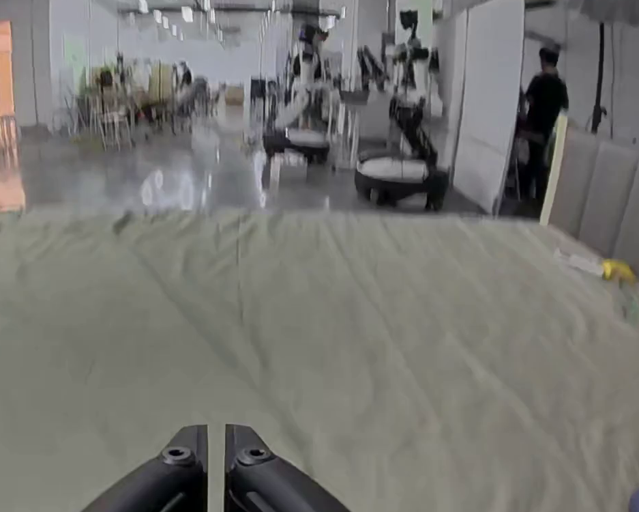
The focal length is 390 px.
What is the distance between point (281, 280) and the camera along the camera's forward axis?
0.693 m

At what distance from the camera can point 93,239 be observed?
74.7 centimetres

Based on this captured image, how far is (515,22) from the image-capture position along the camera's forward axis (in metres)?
2.388

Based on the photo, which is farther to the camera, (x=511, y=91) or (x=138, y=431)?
(x=511, y=91)

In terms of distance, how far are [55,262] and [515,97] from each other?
118.78 inches

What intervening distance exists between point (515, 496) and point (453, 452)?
87mm

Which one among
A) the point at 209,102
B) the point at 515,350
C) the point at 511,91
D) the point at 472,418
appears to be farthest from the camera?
the point at 209,102

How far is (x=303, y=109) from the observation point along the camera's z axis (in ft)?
13.540

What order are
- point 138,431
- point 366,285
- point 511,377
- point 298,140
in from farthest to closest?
point 298,140 → point 366,285 → point 511,377 → point 138,431

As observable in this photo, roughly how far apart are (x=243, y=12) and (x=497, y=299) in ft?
24.498

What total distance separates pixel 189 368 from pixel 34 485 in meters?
0.231

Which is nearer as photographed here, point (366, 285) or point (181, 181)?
point (366, 285)

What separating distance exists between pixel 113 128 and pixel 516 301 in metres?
5.367

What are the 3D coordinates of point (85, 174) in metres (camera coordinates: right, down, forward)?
(-2.346, -0.864, 3.401)

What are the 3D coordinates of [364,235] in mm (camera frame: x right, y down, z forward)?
(112, -51, 962)

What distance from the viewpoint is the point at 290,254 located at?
80.4 cm

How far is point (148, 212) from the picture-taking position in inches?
36.99

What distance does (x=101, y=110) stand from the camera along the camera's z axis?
5097 millimetres

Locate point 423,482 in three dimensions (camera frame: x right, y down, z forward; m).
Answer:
(0.116, 0.220, 0.345)

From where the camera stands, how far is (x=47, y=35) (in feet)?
15.751

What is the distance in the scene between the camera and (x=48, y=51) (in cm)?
488.1

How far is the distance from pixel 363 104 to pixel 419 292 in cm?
368.3

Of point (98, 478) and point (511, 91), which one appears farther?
point (511, 91)
